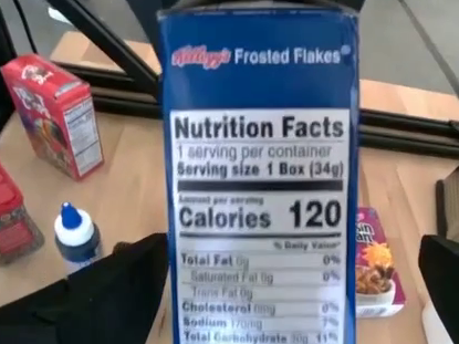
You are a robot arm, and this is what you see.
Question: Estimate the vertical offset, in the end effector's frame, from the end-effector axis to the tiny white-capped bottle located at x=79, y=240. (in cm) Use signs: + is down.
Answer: 8.5

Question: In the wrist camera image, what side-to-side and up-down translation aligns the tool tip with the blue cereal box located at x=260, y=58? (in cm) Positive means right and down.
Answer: [-1.1, -5.5]

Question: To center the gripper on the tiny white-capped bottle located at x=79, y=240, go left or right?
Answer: left

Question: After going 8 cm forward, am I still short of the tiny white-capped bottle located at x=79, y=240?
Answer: yes

